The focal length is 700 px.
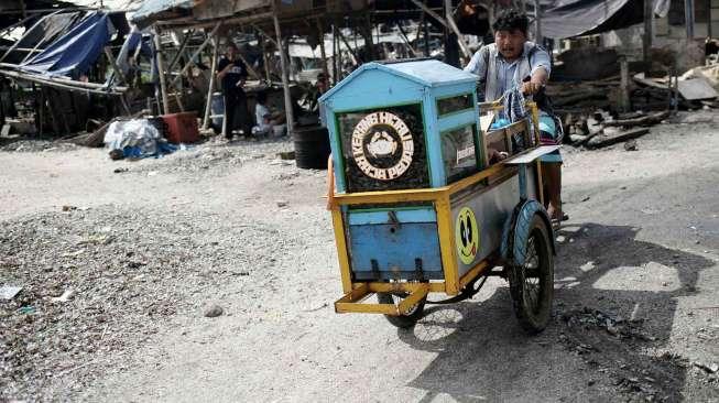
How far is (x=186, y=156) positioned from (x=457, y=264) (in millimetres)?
10832

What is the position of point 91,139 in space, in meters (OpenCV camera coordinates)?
(-6.30, -1.47, 16.55)

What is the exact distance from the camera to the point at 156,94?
17625mm

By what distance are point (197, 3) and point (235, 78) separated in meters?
1.72

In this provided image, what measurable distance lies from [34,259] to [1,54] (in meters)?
15.9

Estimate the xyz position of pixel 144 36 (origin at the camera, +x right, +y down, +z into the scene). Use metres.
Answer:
(-6.34, -4.86, 20.73)

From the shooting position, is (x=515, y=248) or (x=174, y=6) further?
(x=174, y=6)

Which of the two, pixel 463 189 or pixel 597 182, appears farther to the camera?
pixel 597 182

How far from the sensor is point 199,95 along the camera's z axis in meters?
18.9

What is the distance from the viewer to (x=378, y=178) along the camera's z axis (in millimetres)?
3459

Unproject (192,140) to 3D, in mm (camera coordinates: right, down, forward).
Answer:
(-3661, -1337, 15367)

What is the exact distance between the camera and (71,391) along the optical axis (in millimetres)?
3920

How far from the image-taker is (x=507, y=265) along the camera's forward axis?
3615 mm

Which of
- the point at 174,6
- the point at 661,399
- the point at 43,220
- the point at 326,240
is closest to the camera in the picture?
the point at 661,399

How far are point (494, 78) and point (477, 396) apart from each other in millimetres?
2766

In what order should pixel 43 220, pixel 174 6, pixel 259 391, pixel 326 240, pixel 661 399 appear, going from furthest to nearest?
pixel 174 6 > pixel 43 220 > pixel 326 240 > pixel 259 391 > pixel 661 399

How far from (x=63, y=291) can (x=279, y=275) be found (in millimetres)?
1735

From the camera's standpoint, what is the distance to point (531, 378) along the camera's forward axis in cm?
342

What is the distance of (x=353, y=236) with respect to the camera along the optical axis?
11.7 feet

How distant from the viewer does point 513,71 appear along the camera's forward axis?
5.26 meters

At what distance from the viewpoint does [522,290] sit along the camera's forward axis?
142 inches

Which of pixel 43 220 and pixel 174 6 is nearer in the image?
pixel 43 220

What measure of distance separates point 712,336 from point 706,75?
415 inches
